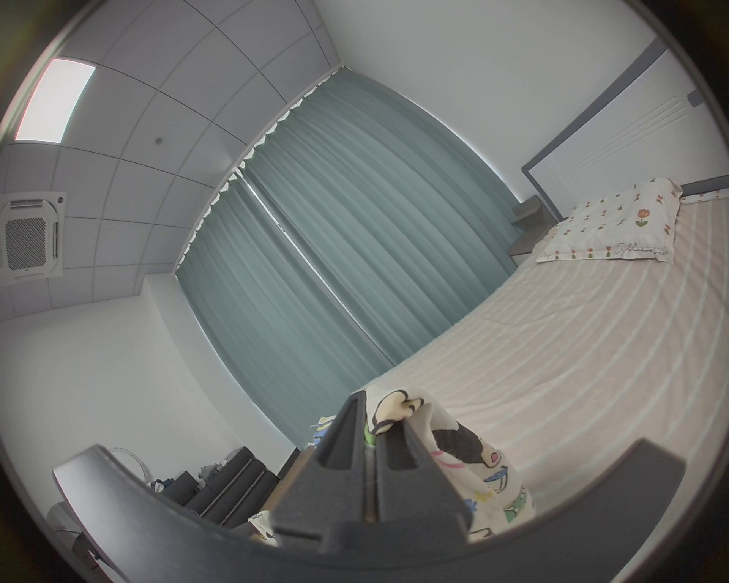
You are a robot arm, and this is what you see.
What distance is point (290, 164) from the camera at in metres? 1.56 m
point (245, 337) further than 1 m from cam
Write 1 for yes and 0 for no. 1
Does point (247, 328) or point (527, 382) sit farther from the camera? point (247, 328)
Would point (464, 288) be farther from the viewpoint than point (320, 378)? Write 1 for yes and 0 for no. 0
point (212, 215) further than 1.1 m from cam
Write 1 for yes and 0 for no. 1
For the log: distance between point (320, 378) and point (290, 164) in metres? 2.03 m
